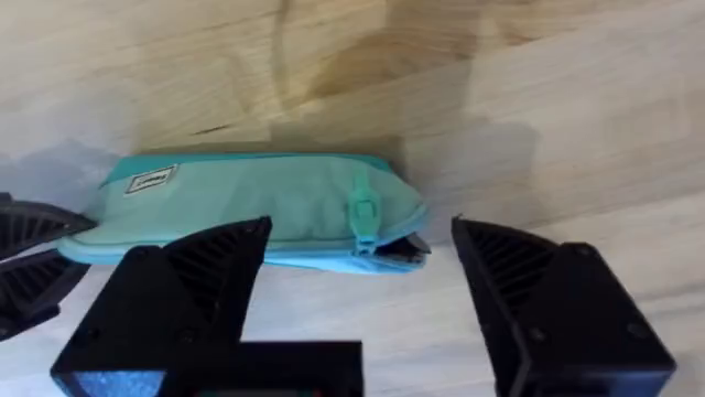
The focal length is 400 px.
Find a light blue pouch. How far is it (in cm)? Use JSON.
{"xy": [346, 211], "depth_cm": 23.5}
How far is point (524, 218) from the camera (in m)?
0.314
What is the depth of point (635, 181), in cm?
30.0
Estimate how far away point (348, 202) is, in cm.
23.6
